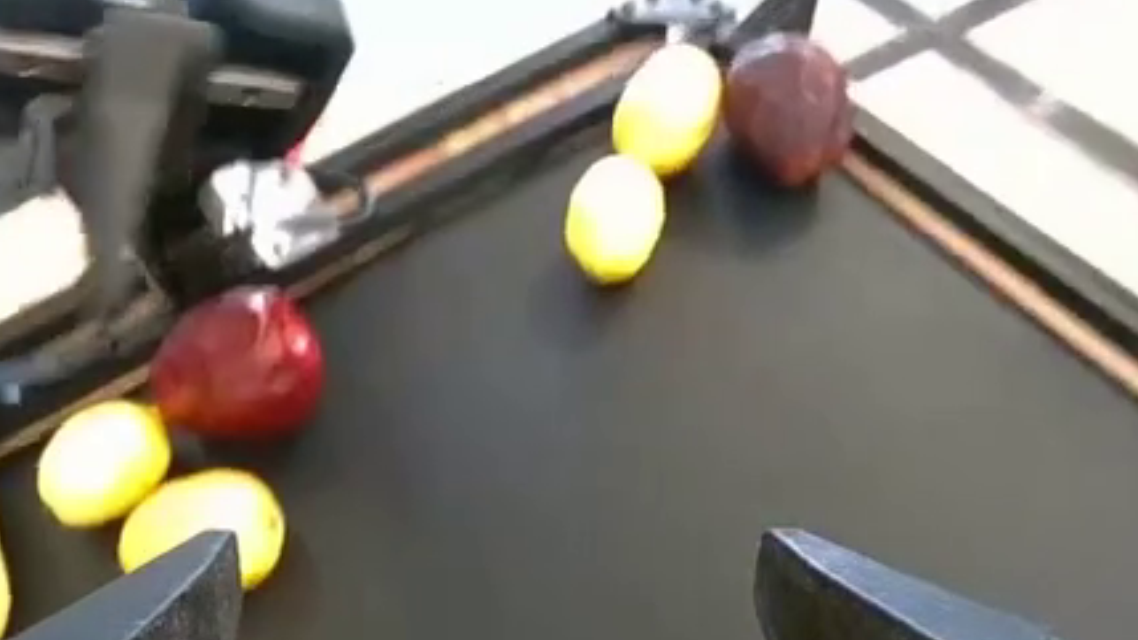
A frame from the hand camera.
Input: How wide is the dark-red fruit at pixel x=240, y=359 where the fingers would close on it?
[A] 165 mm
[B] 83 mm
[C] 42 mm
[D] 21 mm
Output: [B] 83 mm
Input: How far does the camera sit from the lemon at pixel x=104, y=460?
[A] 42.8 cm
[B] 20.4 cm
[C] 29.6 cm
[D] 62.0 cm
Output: [A] 42.8 cm
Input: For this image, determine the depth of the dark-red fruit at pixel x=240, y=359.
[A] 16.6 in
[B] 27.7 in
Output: [A] 16.6 in
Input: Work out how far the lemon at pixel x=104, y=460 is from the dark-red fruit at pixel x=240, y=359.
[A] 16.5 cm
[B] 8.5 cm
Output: [B] 8.5 cm
